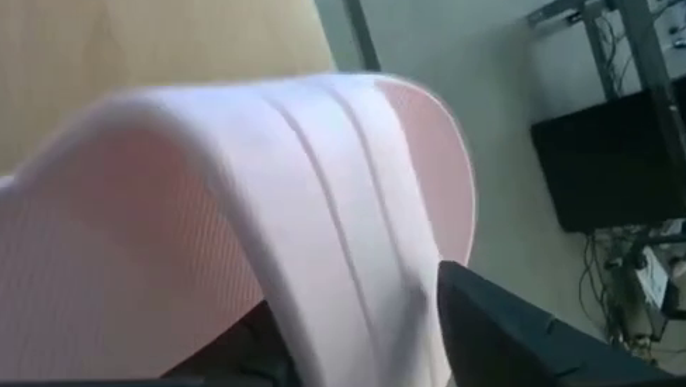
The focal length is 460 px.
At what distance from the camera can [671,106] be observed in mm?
1998

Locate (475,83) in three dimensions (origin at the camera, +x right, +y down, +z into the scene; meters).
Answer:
(0.645, -0.531, 2.215)

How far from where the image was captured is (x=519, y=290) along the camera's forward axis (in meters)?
2.065

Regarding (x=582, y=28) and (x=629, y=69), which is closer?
(x=629, y=69)

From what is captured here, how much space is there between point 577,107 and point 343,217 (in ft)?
10.121

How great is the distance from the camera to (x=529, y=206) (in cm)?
226.0

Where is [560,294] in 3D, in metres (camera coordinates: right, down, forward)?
(1.093, 0.509, 2.256)

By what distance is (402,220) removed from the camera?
10.0 cm

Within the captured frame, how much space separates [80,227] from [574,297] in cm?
261.3

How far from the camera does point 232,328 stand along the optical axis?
69mm

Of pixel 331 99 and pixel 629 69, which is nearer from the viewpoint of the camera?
pixel 331 99

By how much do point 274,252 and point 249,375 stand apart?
20mm

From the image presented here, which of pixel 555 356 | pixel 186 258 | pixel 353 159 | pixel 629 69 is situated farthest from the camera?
pixel 629 69

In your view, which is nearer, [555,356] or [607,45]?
[555,356]

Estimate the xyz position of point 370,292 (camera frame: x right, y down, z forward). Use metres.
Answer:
(0.005, 0.019, 0.088)

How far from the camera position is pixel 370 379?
0.278 feet

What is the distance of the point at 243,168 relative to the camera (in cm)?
7.4

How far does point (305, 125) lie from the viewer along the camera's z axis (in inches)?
3.35

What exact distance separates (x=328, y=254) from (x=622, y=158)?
2439 millimetres

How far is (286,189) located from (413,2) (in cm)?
219.3

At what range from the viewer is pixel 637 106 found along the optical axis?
204.6 centimetres

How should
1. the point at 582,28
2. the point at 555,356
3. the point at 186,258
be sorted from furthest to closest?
the point at 582,28
the point at 186,258
the point at 555,356

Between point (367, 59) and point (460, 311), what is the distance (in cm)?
182.1
